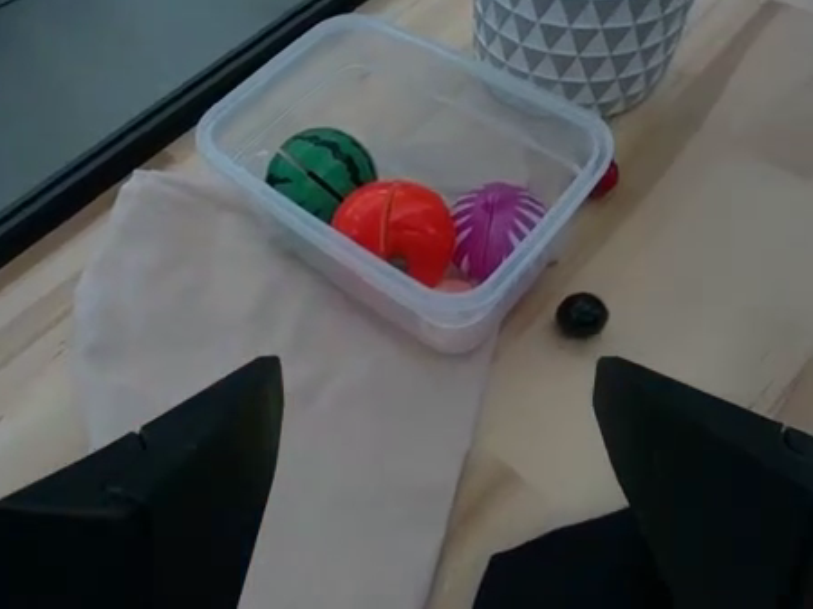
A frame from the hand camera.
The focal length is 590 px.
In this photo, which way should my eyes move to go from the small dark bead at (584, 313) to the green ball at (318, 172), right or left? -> left
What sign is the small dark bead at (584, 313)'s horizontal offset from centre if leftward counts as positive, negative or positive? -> negative
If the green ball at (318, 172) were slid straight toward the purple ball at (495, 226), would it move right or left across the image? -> right
